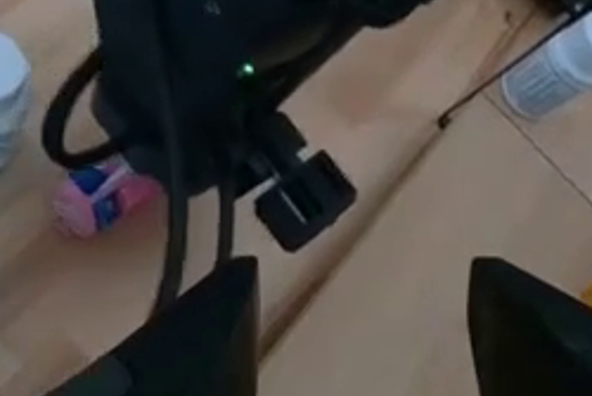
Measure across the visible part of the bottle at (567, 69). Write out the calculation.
Real size ≈ 4.5 cm
Opposite edges: (548, 43), (584, 91)
Size in pixels = √((584 - 548)² + (91 - 43)²) = 60 px
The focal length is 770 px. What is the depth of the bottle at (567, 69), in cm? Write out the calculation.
Distance = focal length · real size / size in pixels = 770 · 4.5 / 60 = 57.8 cm
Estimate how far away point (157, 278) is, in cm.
44.9
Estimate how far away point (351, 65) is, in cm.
57.6
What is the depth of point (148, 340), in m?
0.077
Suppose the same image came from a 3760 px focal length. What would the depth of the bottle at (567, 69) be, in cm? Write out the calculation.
Distance = focal length · real size / size in pixels = 3760 · 4.5 / 60 = 282.0 cm
